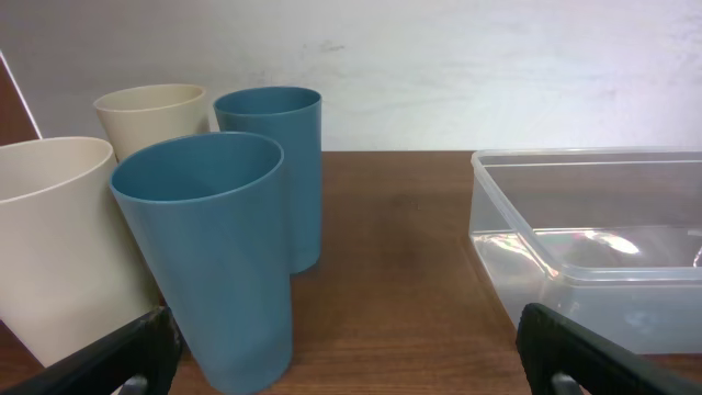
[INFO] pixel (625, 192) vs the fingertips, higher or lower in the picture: higher
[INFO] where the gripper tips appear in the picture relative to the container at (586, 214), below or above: below
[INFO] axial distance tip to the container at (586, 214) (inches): 11.2
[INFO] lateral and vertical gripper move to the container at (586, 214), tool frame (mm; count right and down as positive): [269, 123]
